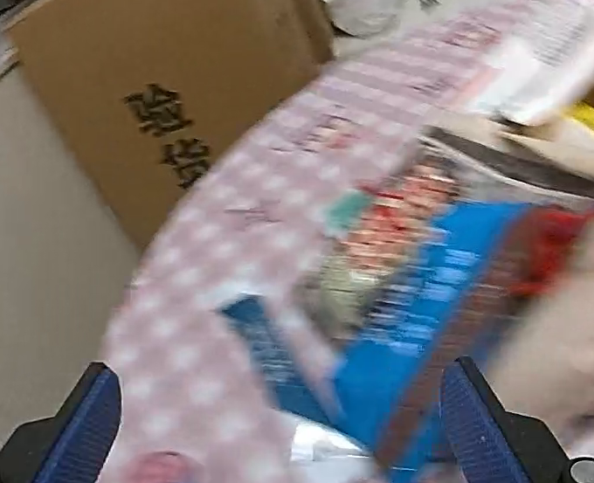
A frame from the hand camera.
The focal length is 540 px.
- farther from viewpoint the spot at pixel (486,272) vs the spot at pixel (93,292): the spot at pixel (93,292)
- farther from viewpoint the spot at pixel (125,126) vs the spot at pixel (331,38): the spot at pixel (331,38)
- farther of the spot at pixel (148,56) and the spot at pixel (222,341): the spot at pixel (148,56)
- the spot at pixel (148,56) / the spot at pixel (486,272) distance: 82.4 centimetres
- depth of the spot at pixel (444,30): 38.9 centimetres
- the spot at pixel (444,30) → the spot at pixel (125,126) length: 70.7 centimetres
